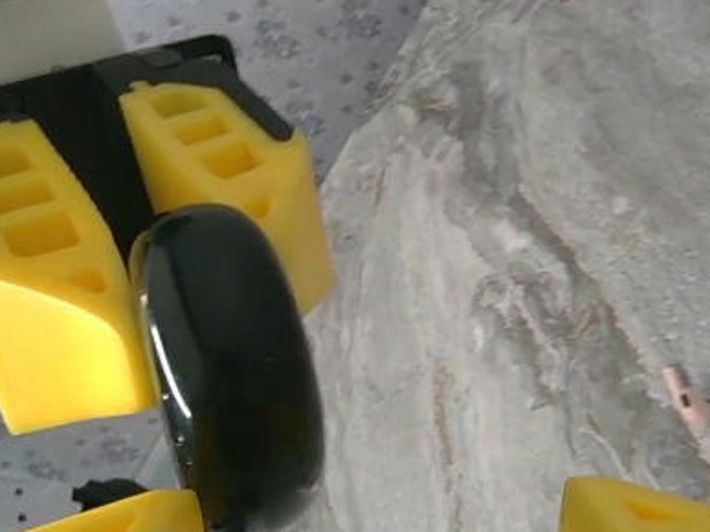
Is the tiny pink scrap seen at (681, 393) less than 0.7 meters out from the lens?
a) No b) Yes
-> b) Yes
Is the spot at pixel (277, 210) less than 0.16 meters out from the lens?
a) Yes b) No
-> a) Yes
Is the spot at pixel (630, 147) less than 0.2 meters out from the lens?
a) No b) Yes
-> a) No
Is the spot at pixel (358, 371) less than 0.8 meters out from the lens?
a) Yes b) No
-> a) Yes
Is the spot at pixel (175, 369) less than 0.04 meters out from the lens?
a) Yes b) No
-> b) No
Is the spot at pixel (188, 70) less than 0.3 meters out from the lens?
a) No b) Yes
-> b) Yes
